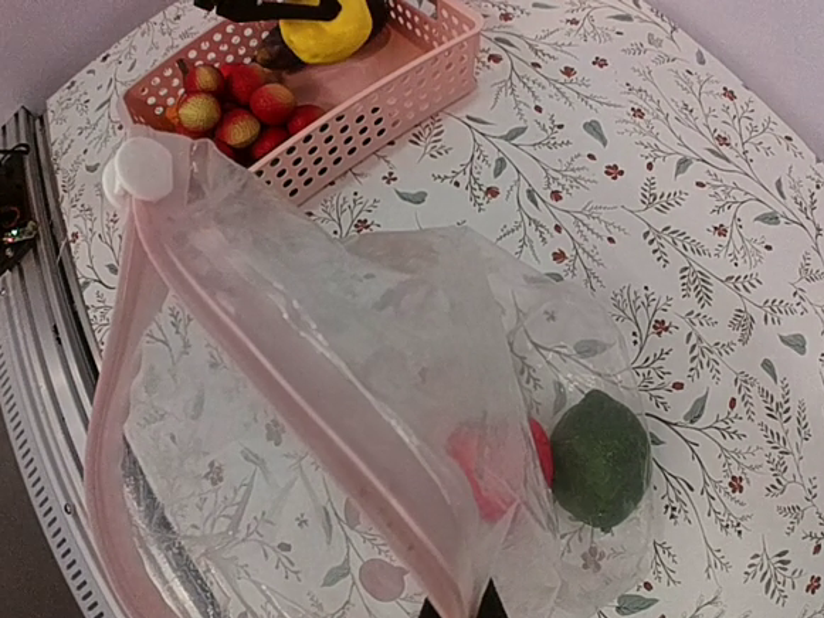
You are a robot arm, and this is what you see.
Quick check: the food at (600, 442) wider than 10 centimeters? Nope
